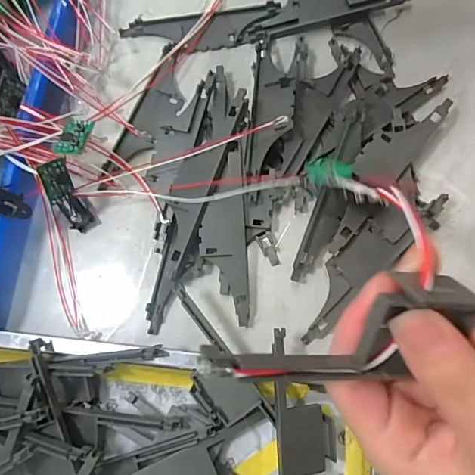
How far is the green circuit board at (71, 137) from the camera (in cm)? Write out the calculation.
Endpoints: (81, 119), (64, 155)
True size ~ 2.5 cm
Size in the image = sqrt((81 - 64)**2 + (155 - 119)**2) = 40 px
Focal length ~ 430 px
Distance from the camera = focal length * true size / size in the image = 430 * 2.5 / 40 = 26.9 cm
